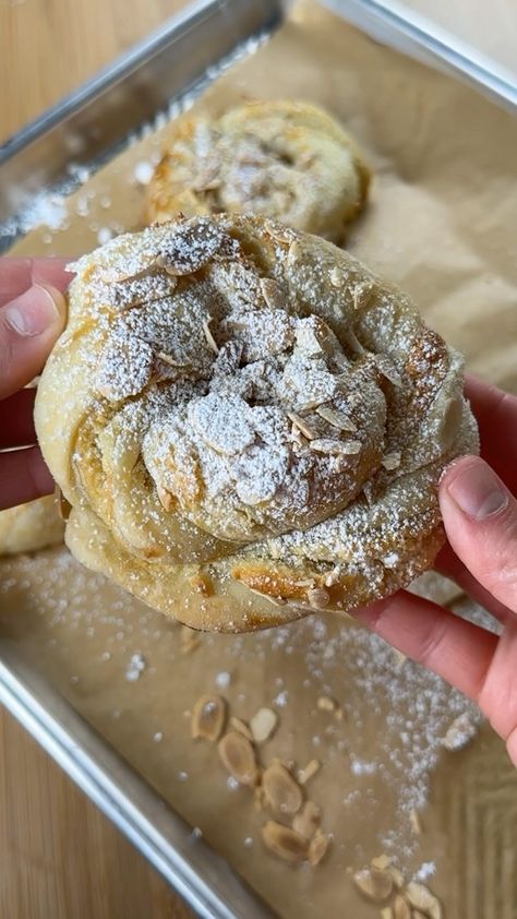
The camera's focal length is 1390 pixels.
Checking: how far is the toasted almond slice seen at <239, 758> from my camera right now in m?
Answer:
From where the picture was taken, the toasted almond slice seen at <239, 758> is about 0.457 meters away.
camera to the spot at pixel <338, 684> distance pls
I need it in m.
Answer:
By my estimate, the spot at pixel <338, 684> is 0.466 meters from the camera.
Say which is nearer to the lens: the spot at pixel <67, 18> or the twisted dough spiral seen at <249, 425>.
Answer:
Of the spot at pixel <67, 18> and the twisted dough spiral seen at <249, 425>, the lower depth value goes to the twisted dough spiral seen at <249, 425>.
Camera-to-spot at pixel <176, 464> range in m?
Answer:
The spot at pixel <176, 464> appears at a camera distance of 0.349 meters.
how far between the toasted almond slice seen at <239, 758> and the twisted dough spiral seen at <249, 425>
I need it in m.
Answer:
The estimated distance from the twisted dough spiral seen at <249, 425> to the toasted almond slice seen at <239, 758> is 0.152 meters.
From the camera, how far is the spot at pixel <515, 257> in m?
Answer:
The estimated depth of the spot at pixel <515, 257> from the camera is 0.510 meters.
